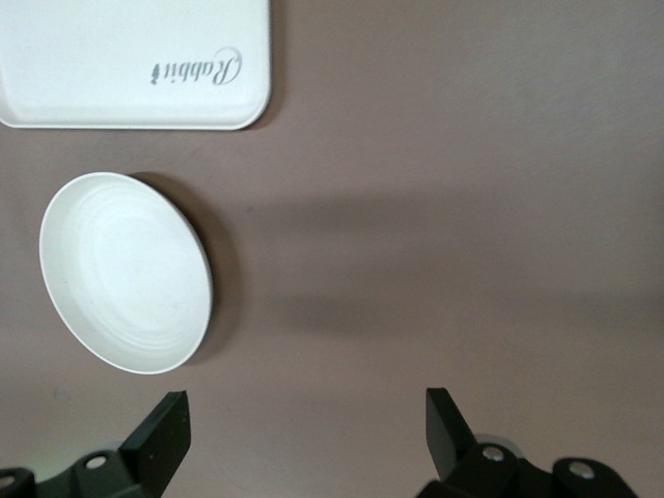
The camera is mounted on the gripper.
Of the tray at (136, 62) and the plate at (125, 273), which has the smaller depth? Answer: tray
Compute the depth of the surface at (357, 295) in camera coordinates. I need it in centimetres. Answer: 33.3
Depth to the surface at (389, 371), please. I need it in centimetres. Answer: 34.1
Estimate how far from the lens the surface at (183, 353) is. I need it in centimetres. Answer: 37.7
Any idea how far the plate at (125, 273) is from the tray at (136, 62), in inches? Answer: 7.7
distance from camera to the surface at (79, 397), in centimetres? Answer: 47.6
